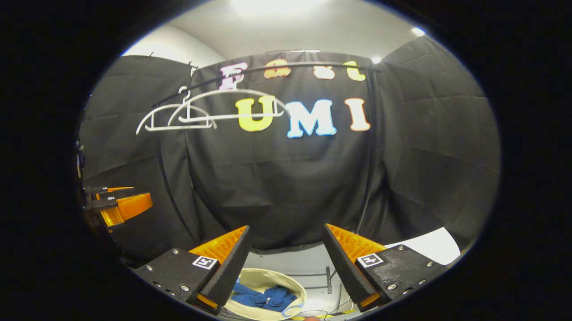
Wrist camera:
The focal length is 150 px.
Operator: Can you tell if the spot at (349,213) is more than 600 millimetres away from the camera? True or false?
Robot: True.
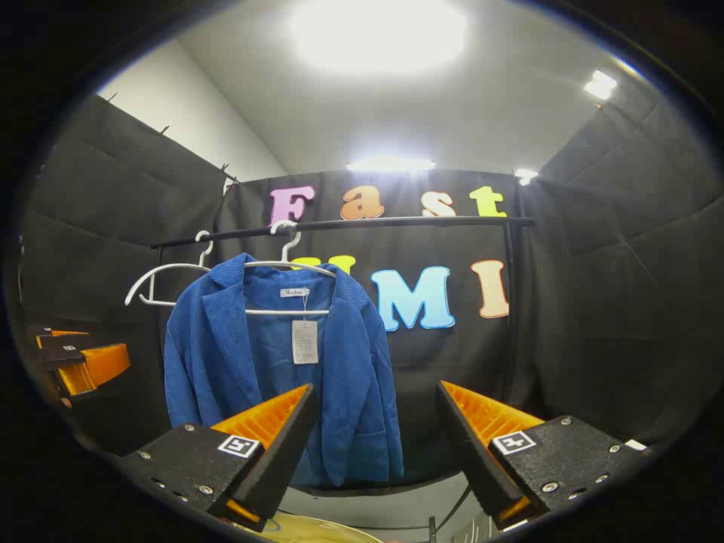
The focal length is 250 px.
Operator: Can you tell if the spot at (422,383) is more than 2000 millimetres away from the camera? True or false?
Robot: False.
